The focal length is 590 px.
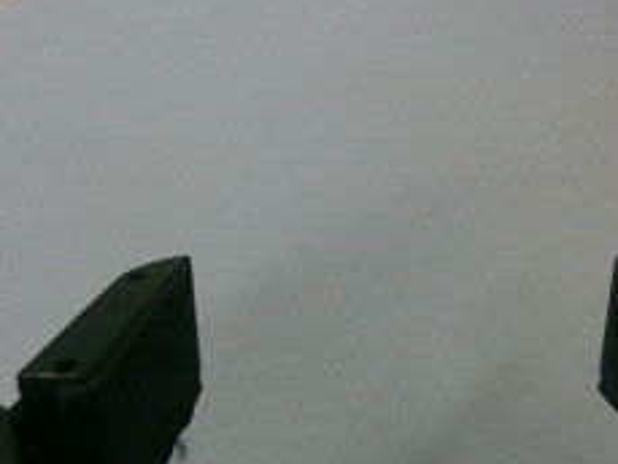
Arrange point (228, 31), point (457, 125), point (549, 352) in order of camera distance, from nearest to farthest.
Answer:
point (549, 352), point (457, 125), point (228, 31)

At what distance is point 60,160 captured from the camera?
26.3 centimetres

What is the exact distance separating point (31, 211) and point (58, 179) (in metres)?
0.018

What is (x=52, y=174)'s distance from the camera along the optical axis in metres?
0.259

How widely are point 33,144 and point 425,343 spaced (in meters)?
0.203

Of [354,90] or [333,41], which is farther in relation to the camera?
[333,41]

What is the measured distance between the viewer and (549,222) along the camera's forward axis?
0.593 ft

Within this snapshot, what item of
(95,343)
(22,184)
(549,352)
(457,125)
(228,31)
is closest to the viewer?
(95,343)

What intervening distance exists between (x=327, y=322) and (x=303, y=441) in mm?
37

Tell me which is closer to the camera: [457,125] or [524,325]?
[524,325]

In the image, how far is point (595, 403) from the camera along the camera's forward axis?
0.478ft

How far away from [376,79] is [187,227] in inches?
3.81

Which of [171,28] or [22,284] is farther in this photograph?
[171,28]

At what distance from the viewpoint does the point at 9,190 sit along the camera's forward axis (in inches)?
10.26

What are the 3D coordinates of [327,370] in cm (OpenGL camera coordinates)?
(0.6, -4.1, -17.2)

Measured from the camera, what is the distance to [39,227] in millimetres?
241

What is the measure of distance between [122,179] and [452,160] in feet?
0.434

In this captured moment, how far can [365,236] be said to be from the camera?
7.74 inches

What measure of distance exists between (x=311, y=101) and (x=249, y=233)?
6.7 centimetres

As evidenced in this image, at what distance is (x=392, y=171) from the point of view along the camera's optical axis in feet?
0.689

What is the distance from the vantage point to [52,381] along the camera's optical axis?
0.068 meters

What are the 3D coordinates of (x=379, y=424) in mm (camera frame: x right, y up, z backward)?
(20, -53, -158)

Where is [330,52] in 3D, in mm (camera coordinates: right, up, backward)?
(10, 78, -259)
